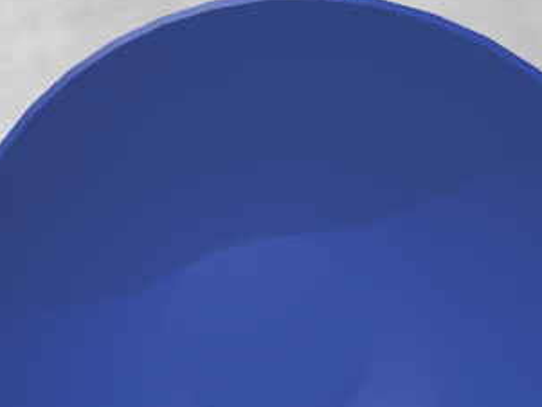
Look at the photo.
The distance from the bowl located at (335, 337) to point (479, 6) is sixteen centimetres.
The camera sees point (479, 6) at a depth of twenty-five centimetres.
Between point (83, 125) and the bowl located at (335, 337), the nearer to the camera turns out to be point (83, 125).
From the viewpoint of this photo, point (211, 150) is nineteen centimetres away.
From point (211, 150) to point (143, 31) it is five centimetres.
The camera depth at point (143, 31) is sixteen centimetres.
